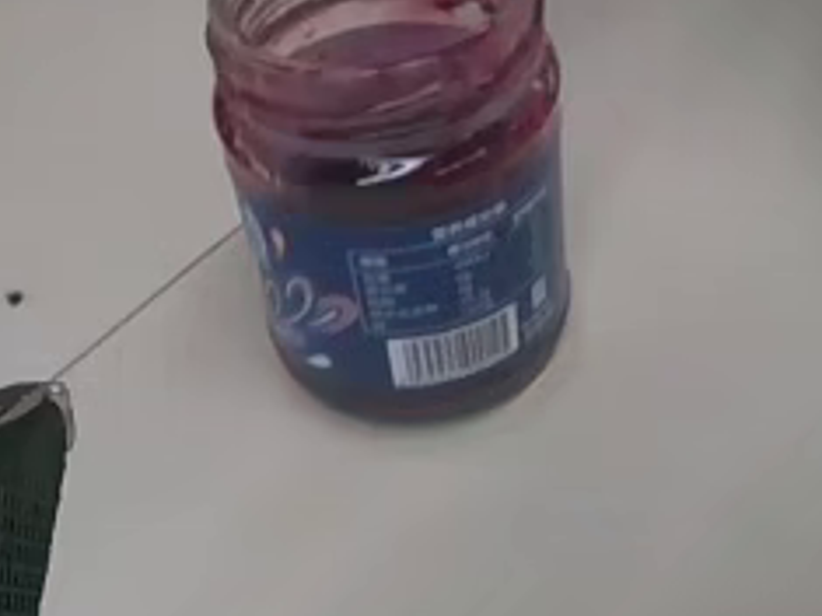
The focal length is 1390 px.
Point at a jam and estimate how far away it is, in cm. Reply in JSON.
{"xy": [351, 190], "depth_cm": 21.3}
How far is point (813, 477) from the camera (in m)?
0.239
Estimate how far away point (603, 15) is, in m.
0.342
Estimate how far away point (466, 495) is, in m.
0.245
